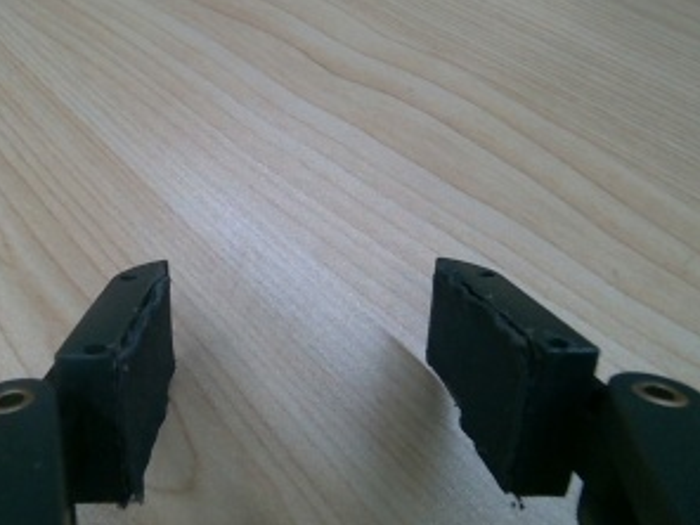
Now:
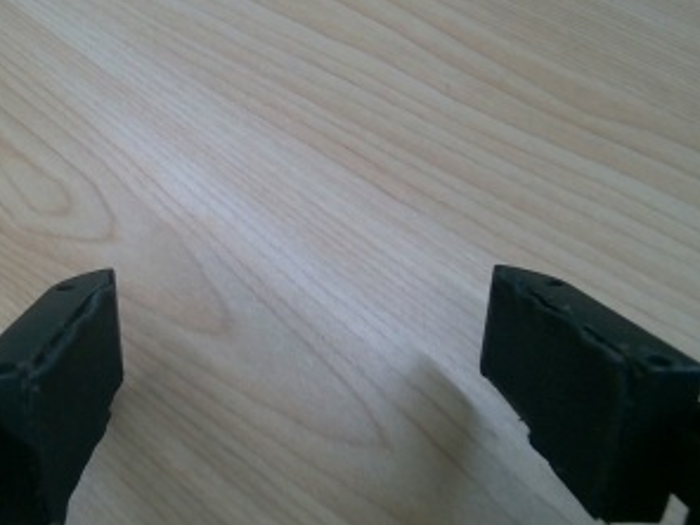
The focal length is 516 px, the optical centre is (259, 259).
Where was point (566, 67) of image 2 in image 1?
out of view
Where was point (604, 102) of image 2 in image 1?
out of view
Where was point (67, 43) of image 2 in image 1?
[147, 184]
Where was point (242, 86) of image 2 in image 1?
[356, 258]
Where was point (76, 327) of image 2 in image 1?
on the gripper
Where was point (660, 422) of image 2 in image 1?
on the gripper
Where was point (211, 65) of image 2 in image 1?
[318, 224]
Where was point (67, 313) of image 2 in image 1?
on the gripper
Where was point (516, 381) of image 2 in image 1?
on the gripper
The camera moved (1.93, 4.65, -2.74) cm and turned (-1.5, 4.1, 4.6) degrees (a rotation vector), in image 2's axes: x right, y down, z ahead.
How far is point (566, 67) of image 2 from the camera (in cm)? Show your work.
Match in image 1: out of view, so can't triangulate
Estimated depth ≈ 16.5 cm
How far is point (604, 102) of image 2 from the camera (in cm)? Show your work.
Match in image 1: out of view, so can't triangulate
Estimated depth ≈ 15.8 cm
